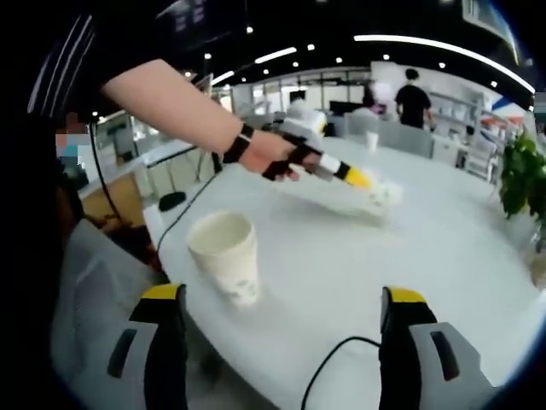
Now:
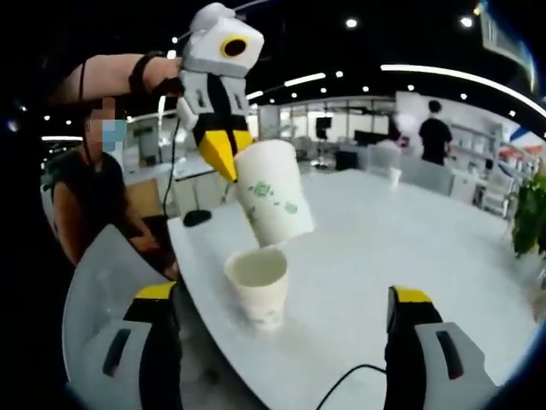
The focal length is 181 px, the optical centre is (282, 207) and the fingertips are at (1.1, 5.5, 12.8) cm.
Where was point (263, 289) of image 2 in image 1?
[226, 256]
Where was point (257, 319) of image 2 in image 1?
[230, 293]
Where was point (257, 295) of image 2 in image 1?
[221, 265]
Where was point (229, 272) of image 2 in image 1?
[190, 242]
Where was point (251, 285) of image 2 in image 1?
[213, 252]
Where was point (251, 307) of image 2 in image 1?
[219, 278]
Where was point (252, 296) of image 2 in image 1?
[219, 266]
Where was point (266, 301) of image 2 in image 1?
[234, 270]
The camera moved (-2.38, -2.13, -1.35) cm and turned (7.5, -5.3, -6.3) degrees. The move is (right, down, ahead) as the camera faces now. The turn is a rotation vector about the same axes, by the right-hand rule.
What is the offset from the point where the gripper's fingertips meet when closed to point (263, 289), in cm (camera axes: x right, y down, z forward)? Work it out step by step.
Match in image 1: (226, 256)
Lens distortion: too large to triangulate
Estimated depth ≈ 16.7 cm
Right of the camera ≈ -1.9 cm
Down from the camera ≈ 8.1 cm
Offset = (right, down, depth) - fingertips = (-1.9, 8.1, 16.7) - (1.1, 5.5, 12.8) = (-3.0, 2.6, 3.9) cm
If I closed now, would that point be between the fingertips? no
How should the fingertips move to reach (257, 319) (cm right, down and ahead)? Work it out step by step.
Match in image 1: (230, 293)
Lens distortion: too large to triangulate
Estimated depth ≈ 19.9 cm
Right of the camera ≈ -3.3 cm
Down from the camera ≈ 14.4 cm
Offset = (right, down, depth) - fingertips = (-3.3, 14.4, 19.9) - (1.1, 5.5, 12.8) = (-4.4, 8.9, 7.1) cm
If I closed now, would that point be between the fingertips? no
